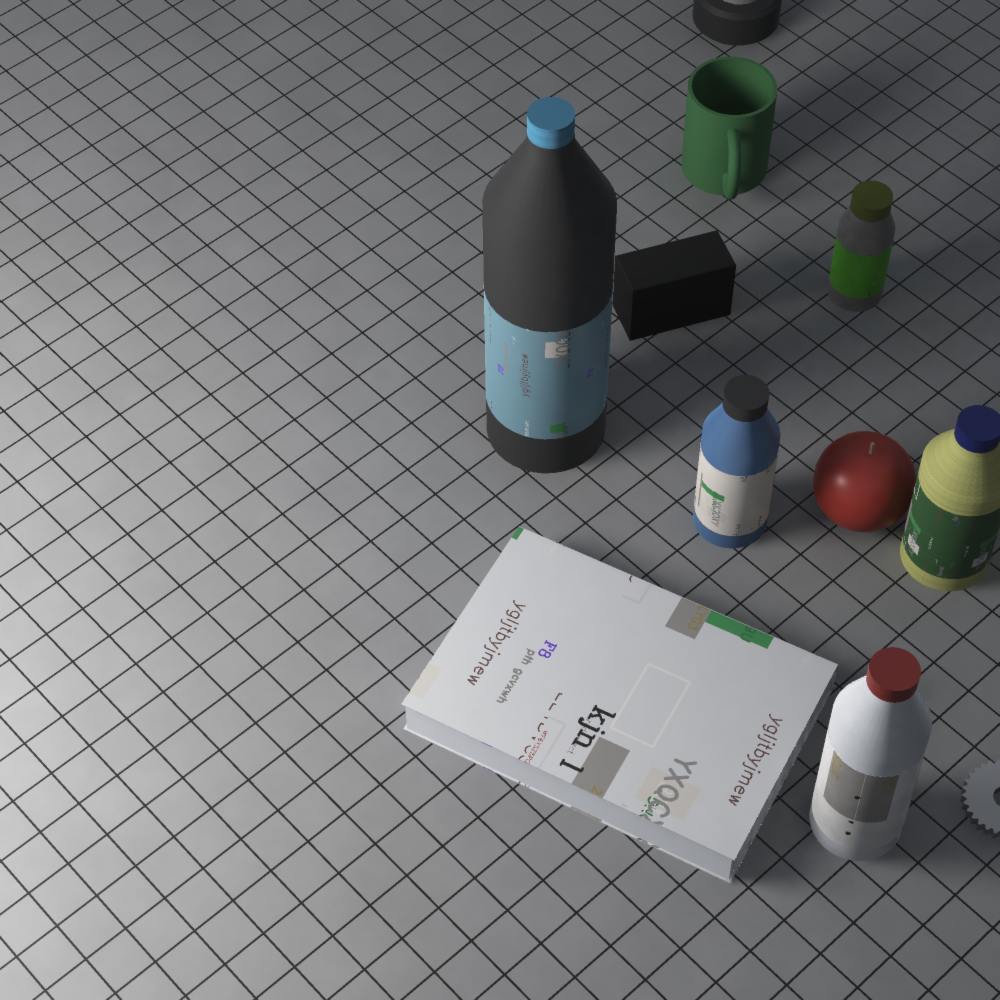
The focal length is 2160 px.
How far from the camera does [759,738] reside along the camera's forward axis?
139.4 centimetres

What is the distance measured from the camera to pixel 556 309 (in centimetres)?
142.3

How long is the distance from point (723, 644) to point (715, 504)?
107 millimetres

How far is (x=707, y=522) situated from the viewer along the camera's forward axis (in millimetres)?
1512

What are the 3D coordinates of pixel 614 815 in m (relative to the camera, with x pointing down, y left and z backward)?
(0.202, -0.073, -1.381)

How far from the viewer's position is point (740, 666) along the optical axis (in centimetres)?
142.7

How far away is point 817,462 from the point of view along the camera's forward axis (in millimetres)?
1517

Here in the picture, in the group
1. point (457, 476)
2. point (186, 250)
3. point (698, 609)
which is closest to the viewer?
point (698, 609)

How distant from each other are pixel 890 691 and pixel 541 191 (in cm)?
38.4

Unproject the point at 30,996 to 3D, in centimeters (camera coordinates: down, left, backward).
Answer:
(30.5, 28.9, -132.6)

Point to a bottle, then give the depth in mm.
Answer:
(956, 504), 1423 mm

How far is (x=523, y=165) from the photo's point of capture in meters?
1.363

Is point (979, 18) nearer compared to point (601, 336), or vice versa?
point (601, 336)

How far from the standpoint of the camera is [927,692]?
145.2cm

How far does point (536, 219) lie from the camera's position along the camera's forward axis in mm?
1371

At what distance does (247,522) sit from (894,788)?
19.94 inches

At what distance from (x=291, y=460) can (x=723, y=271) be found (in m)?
0.351

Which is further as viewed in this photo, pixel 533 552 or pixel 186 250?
pixel 186 250
